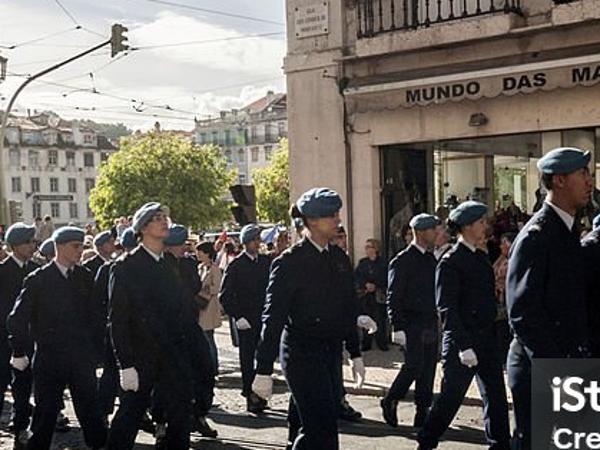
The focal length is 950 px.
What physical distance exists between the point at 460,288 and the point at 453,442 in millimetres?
1757

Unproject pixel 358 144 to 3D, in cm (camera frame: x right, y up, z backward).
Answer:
(98, 132, -1558)

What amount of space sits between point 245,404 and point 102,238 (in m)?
2.36

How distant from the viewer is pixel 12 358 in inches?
326

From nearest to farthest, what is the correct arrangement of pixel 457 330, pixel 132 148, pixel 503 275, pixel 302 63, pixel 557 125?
1. pixel 457 330
2. pixel 503 275
3. pixel 557 125
4. pixel 302 63
5. pixel 132 148

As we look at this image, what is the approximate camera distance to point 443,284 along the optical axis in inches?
256

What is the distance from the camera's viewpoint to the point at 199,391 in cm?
876

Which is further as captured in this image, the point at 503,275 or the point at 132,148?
the point at 132,148

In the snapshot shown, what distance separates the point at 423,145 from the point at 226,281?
5778mm

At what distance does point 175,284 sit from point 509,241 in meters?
6.66

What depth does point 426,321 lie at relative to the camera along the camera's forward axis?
8.16 m

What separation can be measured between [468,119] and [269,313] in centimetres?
923

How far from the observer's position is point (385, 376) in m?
11.4

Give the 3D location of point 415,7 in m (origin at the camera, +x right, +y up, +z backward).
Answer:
(1.80, 3.31, -14.56)

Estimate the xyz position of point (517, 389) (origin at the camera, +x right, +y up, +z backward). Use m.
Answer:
(1.10, -0.83, -4.68)

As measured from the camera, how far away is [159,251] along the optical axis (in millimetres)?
6797

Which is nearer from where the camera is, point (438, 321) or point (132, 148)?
point (438, 321)

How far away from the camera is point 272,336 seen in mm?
5590

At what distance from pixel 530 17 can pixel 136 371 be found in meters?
8.96

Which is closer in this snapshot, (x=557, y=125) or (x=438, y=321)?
(x=438, y=321)

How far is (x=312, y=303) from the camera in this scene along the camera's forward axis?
5.57 m

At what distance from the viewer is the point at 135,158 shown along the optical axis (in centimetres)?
6402

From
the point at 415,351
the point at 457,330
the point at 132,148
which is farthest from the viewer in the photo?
the point at 132,148
